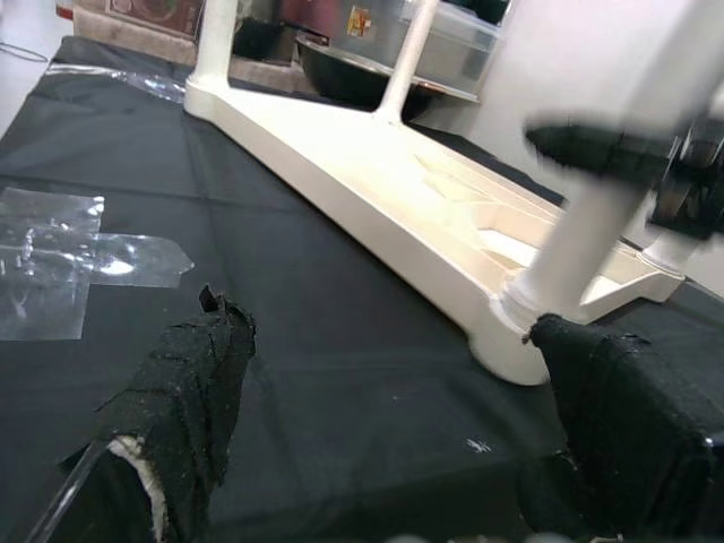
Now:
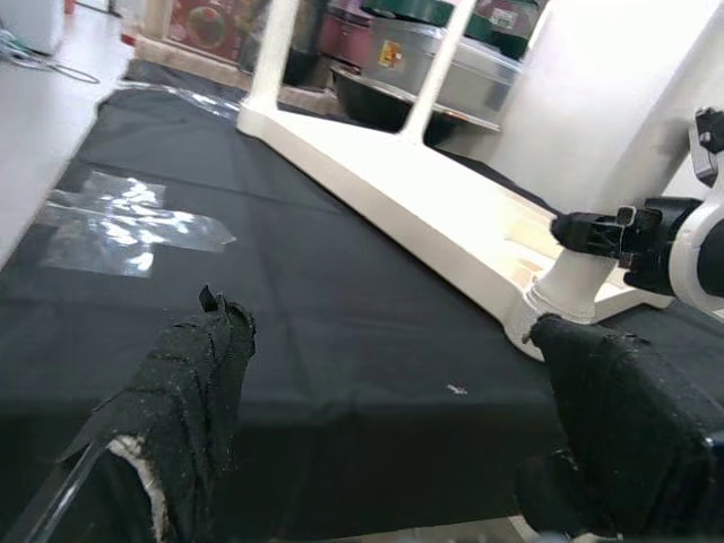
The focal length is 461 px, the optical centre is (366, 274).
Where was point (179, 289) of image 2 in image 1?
[120, 348]
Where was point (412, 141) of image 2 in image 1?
[388, 120]
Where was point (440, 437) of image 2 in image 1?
[456, 511]
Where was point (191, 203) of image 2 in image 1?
[138, 220]
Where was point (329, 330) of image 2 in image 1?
[313, 381]
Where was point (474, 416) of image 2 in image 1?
[493, 479]
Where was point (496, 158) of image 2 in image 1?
[474, 132]
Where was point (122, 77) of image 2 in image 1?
[53, 59]
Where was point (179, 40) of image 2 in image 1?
[124, 12]
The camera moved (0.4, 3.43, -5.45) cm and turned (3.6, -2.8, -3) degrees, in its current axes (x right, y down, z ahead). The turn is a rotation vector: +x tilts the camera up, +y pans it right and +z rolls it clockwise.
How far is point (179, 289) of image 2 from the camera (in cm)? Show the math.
Match in image 1: (120, 348)
Lens distortion: small
Without the rotation = (120, 348) rotated by (-3.6, 2.8, 3) degrees = (142, 364)
Shift in y = 364 - 289 = 75 px
Pixels from centre = 364 - 274 = 90 px
Depth = (focal length * move down - pixels from centre * move ahead) / shift = (461 * 3.43 - 90 * (-5.45)) / 75 = (1581.23 - (-490.5)) / 75 = 2071.73 / 75 = 27.6 cm
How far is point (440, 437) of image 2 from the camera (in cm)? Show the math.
Match in image 1: (456, 511)
Lens distortion: small
Without the rotation = (456, 511) rotated by (-3.6, 2.8, 3) degrees = (469, 557)
Shift in y = 557 - 437 = 120 px
Pixels from centre = 557 - 274 = 283 px
Depth = (focal length * move down - pixels from centre * move ahead) / shift = (461 * 3.43 - 283 * (-5.45)) / 120 = (1581.23 - (-1542.35)) / 120 = 3123.58 / 120 = 26.0 cm
